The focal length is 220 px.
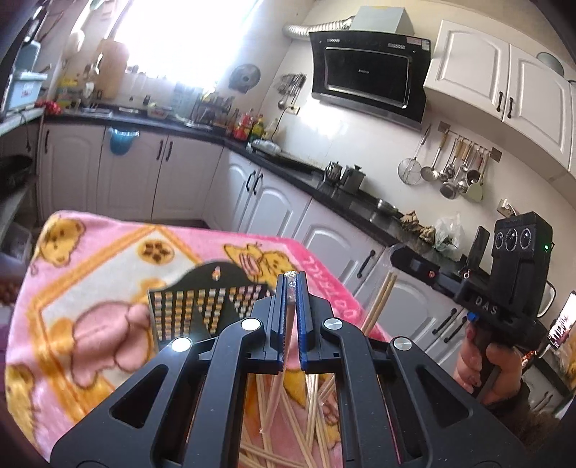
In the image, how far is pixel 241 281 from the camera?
292 mm

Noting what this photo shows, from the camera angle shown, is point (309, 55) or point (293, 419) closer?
point (293, 419)

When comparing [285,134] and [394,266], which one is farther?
[285,134]

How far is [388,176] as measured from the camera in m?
1.246

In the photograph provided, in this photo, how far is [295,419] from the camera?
0.769ft

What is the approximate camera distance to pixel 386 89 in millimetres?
1055

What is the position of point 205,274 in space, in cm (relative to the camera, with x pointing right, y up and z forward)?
(-9.9, -5.4, 25.1)

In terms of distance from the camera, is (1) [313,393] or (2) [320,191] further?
(2) [320,191]

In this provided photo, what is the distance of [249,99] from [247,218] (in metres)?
1.292

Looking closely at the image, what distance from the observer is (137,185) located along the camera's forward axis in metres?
1.124

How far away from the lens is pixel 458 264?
32.70 inches

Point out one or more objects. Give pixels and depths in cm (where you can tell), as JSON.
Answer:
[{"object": "wall", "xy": [440, 193], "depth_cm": 104.3}, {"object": "black mesh basket", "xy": [202, 299]}, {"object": "pink cartoon towel", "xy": [108, 259], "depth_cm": 34.2}]

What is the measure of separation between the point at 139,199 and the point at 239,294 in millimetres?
1280

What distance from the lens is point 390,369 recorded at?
0.190 feet

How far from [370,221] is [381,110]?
33.98 inches

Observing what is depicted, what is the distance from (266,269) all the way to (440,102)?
120.7 centimetres

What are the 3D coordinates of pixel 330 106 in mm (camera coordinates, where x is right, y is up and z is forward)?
(327, 942, 1497)

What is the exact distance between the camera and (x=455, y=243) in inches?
32.72
